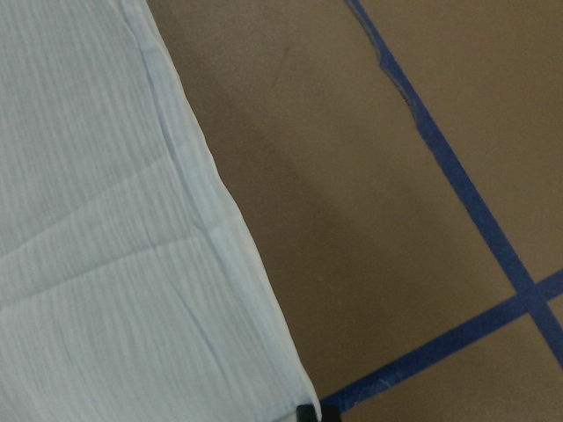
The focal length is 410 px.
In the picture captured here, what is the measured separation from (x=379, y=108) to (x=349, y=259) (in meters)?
0.083

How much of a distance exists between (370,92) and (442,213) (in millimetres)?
75

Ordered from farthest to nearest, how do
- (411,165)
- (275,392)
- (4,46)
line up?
(4,46) → (411,165) → (275,392)

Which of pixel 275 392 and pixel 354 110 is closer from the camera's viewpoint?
pixel 275 392

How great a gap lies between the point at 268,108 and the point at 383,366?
147 millimetres

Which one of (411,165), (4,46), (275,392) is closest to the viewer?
(275,392)

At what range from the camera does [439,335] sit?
0.202 m

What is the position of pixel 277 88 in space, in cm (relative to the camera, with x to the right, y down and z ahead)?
(-0.3, -6.8, 22.6)

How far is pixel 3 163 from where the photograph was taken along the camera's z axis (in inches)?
9.00

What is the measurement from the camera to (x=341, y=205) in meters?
0.214

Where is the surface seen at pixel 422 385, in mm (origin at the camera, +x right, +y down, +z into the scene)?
(68, 86, 199)

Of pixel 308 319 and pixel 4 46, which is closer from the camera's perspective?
pixel 308 319

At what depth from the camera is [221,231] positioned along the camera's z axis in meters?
0.209

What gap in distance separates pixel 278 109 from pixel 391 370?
148mm

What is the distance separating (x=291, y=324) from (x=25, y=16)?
0.237 metres

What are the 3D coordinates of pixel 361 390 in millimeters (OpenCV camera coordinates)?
(39, 89, 200)

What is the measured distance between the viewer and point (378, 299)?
0.676 feet

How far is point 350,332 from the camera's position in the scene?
0.204 m

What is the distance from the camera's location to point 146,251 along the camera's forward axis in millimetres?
214

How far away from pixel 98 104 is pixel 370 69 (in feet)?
0.503

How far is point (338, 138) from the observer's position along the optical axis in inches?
8.65

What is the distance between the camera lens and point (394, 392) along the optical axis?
19.9cm
